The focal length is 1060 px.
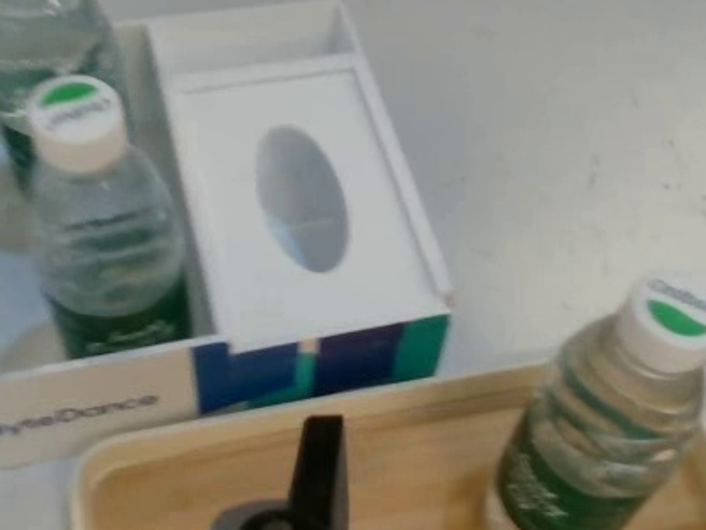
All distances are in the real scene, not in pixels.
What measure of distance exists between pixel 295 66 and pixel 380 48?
0.439 feet

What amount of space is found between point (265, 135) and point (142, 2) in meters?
0.199

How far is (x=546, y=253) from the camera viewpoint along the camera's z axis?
0.582m

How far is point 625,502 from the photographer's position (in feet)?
1.337

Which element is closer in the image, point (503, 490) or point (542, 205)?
point (503, 490)

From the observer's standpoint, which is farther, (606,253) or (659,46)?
(659,46)

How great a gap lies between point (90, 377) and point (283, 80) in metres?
0.181

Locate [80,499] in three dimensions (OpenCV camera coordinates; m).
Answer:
(-0.118, 0.101, 0.469)

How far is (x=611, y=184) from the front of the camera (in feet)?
2.008

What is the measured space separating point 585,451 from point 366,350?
12.6 centimetres

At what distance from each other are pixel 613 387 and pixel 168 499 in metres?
0.218

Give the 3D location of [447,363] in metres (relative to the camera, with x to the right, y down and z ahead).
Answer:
(0.048, 0.050, 0.541)

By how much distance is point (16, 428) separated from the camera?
46.6cm

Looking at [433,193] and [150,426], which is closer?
[150,426]

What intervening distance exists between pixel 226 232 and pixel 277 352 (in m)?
0.062

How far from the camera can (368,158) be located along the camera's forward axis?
0.515 metres

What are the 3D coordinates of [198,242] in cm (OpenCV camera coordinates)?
(-6.9, -1.0, 47.7)

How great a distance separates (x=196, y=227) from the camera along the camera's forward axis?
0.482 metres

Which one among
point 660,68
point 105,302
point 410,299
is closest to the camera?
point 105,302

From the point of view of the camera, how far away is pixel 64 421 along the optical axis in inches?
18.58

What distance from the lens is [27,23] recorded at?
439mm

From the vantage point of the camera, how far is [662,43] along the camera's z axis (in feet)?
2.224

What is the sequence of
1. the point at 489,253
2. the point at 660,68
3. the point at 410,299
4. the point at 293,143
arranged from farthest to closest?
the point at 660,68 → the point at 489,253 → the point at 293,143 → the point at 410,299
